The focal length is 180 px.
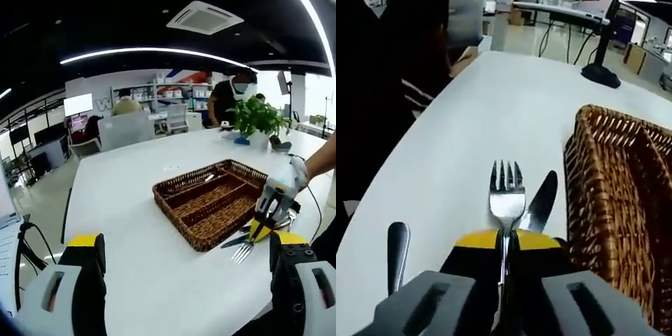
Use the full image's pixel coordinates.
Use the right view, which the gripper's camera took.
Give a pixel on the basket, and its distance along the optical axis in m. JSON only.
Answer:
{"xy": [649, 210], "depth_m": 0.130}

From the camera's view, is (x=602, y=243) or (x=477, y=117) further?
(x=477, y=117)

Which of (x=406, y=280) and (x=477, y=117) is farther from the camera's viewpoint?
(x=477, y=117)

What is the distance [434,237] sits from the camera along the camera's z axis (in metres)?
0.123

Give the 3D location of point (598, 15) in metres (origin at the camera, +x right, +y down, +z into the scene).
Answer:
(0.266, -0.413, 0.317)

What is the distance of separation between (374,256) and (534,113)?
0.784ft

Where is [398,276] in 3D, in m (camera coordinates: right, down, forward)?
(-0.075, 0.080, 0.098)

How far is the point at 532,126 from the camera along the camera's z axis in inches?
8.36

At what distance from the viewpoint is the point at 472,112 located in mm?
221

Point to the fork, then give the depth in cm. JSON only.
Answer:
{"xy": [507, 196], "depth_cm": 13.9}

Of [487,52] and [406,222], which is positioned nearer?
[406,222]

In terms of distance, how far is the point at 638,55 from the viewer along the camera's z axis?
2.916 m

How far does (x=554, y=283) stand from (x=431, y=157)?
153 mm

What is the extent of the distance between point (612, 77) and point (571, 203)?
0.360m

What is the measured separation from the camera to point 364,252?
102 millimetres

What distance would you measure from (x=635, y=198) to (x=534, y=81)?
0.825ft

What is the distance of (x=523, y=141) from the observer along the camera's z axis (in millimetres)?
195

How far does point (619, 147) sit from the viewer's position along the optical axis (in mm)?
187

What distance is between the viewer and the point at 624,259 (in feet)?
0.359
